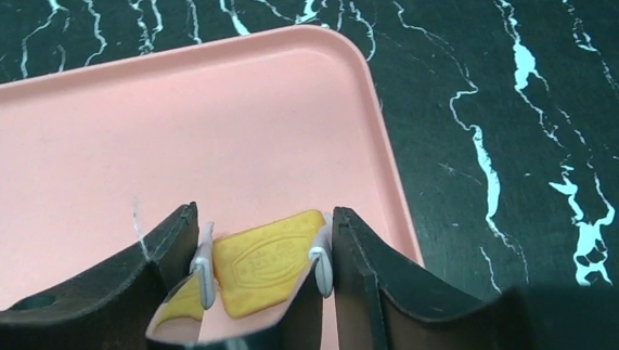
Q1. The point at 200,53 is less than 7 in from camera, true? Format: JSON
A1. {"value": false}

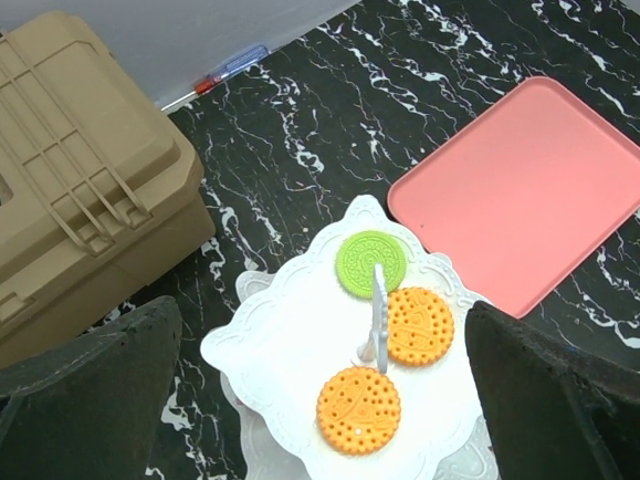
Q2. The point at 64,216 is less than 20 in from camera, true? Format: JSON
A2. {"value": true}

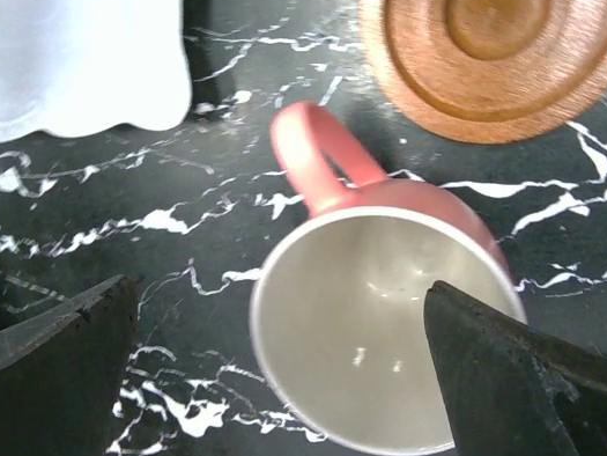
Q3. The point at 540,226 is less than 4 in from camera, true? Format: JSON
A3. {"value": false}

